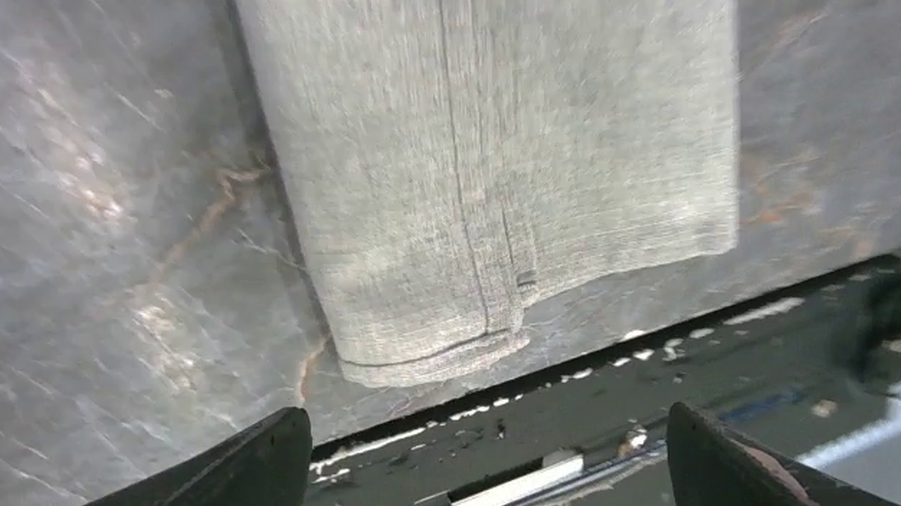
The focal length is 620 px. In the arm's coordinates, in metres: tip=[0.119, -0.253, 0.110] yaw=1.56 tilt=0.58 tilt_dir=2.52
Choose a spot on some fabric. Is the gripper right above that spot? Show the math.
Fabric: at (503, 127)
Where the gripper would land: (399, 303)
Gap right in the picture ~ 0.043 m
Gap up in the picture ~ 0.058 m
Picture right, in the arm's axes = (cos(yaw), sin(yaw)) = (cos(1.56), sin(1.56)) = (0.011, 1.000)
Picture up, in the arm's axes = (-sin(yaw), cos(yaw)) = (-1.000, 0.011)
Move = gap right * picture right + gap up * picture up = 0.043 * (0.011, 1.000) + 0.058 * (-1.000, 0.011) = (-0.058, 0.044) m
Goal = tip + move = (0.119, -0.253) + (-0.058, 0.044) = (0.061, -0.209) m
Distance to move = sqrt((-0.058)**2 + 0.044**2) = 0.073 m
Lined up (within 0.02 m)? 0.073 >= 0.02, so no
